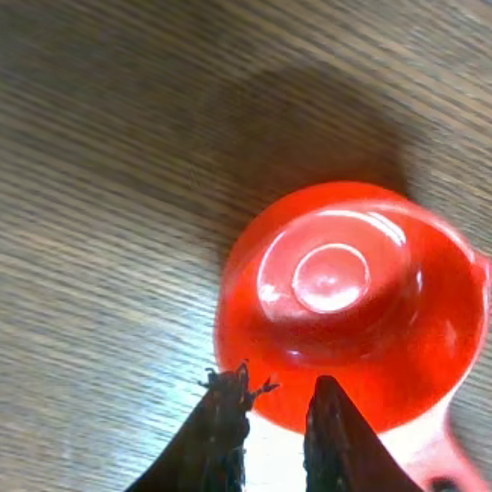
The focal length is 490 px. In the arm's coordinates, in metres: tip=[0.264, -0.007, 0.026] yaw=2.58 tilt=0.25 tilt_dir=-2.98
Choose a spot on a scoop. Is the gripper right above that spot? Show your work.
Scoop: pixel (358, 279)
Where the gripper would land: (262, 336)
Offset right in the picture ≈ 0.024 m
Offset up in the picture ≈ 0.013 m
Picture right, in the arm's axes = (cos(yaw), sin(yaw)) = (cos(2.58), sin(2.58)) = (-0.846, 0.533)
Picture up, in the arm's axes = (-sin(yaw), cos(yaw)) = (-0.533, -0.846)
Move = offset right × picture right + offset up × picture up = 0.024 × (-0.846, 0.533) + 0.013 × (-0.533, -0.846) = (-0.027, 0.002) m
New position = tip + move = (0.264, -0.007) + (-0.027, 0.002) = (0.237, -0.005) m
Distance to move = √((-0.027)² + 0.002²) = 0.027 m
Lined up (within 0.02 m)? 0.027 ≥ 0.02, so no
